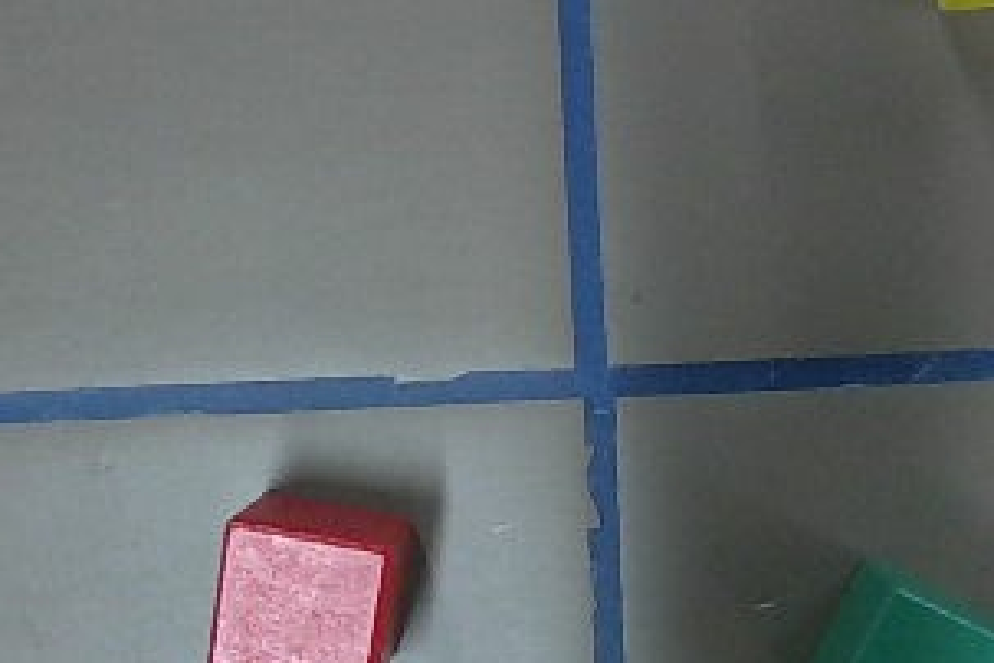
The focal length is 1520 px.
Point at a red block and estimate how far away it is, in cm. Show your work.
Position in the image: (310, 598)
Endpoints: (220, 581), (401, 613)
Size in the image = sqrt((401 - 220)^2 + (613 - 581)^2) = 184 px
Real size: about 5.2 cm
Distance from the camera = focal length * real size / size in the image = 1520 * 5.2 / 184 = 43.0 cm
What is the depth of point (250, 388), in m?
0.475
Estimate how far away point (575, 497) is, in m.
0.480
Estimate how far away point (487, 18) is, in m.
0.457
